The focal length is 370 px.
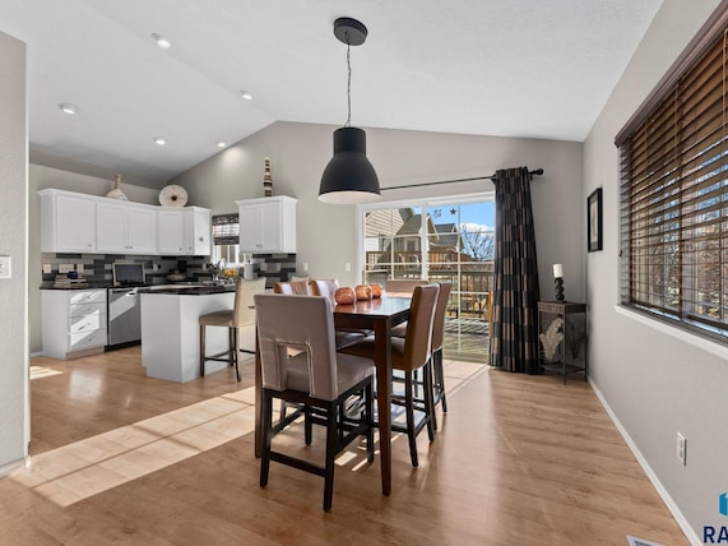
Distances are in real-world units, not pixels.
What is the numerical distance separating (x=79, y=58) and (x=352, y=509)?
4.47m

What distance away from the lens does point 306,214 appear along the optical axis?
5.26 meters

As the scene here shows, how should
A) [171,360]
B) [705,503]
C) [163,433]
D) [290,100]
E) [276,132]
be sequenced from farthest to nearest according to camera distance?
[276,132] → [290,100] → [171,360] → [163,433] → [705,503]

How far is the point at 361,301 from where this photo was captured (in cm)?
264

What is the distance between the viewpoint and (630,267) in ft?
8.26

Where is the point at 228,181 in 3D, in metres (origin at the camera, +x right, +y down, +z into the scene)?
(-2.17, -1.46, 5.82)

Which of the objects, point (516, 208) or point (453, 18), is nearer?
point (453, 18)

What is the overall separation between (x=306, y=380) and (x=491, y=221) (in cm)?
326

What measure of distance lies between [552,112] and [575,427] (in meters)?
2.55

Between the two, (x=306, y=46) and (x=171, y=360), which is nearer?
(x=306, y=46)

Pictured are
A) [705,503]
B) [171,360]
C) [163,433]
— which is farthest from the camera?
[171,360]

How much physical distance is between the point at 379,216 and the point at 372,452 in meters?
3.25

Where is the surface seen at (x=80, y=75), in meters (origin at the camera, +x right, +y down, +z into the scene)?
(-2.88, -2.00, 3.65)

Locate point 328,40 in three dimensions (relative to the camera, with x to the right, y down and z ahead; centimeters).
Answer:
(-27, -172, 271)

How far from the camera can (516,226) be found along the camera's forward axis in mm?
3932

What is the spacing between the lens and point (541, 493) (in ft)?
6.12

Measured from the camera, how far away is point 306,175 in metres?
5.24

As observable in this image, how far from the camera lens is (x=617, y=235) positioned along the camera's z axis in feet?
8.58

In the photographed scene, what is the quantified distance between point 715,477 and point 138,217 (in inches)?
251

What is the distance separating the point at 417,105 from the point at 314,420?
3021 millimetres

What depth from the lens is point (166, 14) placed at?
288 centimetres

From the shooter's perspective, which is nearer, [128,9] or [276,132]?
[128,9]

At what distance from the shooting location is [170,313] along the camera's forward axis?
3.61m
